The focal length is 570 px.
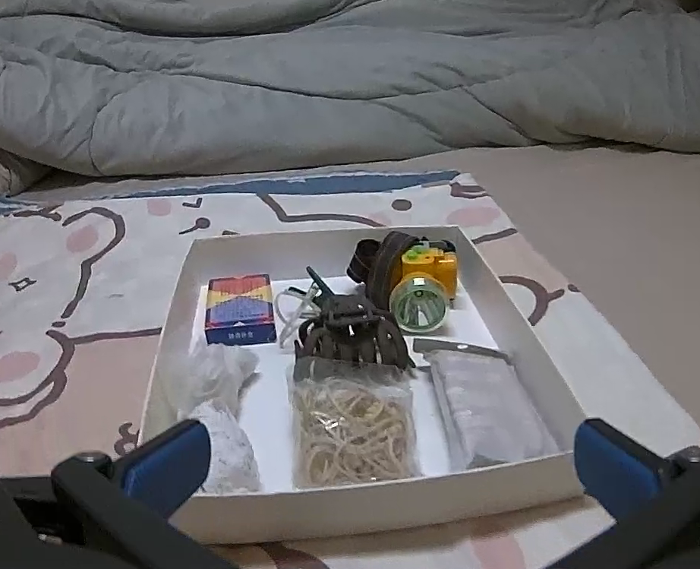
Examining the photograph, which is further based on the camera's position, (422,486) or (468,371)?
(468,371)

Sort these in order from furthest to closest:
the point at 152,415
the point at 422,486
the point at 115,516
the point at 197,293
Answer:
the point at 197,293 > the point at 152,415 > the point at 422,486 > the point at 115,516

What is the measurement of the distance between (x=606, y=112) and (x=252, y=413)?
33.64 inches

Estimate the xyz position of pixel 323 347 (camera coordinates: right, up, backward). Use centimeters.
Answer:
(-1.9, -4.6, -41.4)

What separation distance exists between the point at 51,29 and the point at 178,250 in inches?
24.93

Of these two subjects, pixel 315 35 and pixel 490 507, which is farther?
pixel 315 35

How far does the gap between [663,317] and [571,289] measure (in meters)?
0.117

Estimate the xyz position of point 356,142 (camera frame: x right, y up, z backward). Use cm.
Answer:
(0.8, 22.2, -86.4)

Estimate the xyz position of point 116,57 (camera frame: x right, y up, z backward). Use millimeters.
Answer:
(-422, 400, -889)

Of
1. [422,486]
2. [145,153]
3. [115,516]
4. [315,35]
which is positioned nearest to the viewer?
[115,516]

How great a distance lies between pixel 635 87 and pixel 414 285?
0.781m

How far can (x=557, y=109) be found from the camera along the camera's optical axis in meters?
0.916

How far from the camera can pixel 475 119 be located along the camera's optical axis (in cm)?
90.8

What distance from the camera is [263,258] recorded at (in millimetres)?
554

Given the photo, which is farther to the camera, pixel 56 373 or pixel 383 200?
pixel 383 200

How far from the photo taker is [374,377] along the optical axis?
40.7cm

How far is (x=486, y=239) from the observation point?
0.599m

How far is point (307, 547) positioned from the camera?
0.298 meters

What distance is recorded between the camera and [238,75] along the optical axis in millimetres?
874

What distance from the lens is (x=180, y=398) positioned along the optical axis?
0.367 metres

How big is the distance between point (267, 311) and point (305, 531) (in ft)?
0.732

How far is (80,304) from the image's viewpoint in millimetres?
520

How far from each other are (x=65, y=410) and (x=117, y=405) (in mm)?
43
